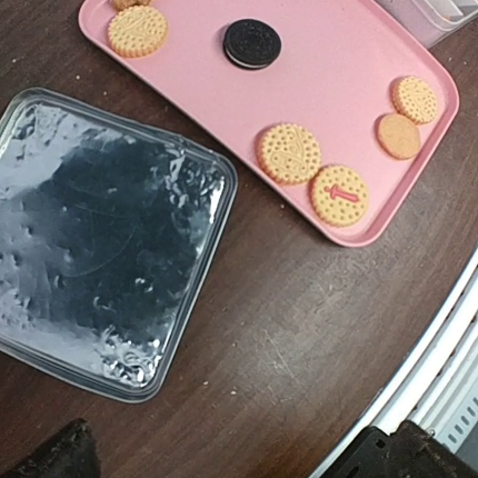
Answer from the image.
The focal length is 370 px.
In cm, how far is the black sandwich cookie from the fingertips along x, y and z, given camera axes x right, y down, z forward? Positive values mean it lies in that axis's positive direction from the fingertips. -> 1.0, -21.7, 17.1
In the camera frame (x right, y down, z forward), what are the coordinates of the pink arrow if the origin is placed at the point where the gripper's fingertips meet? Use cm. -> 7.2, -9.9, 18.2
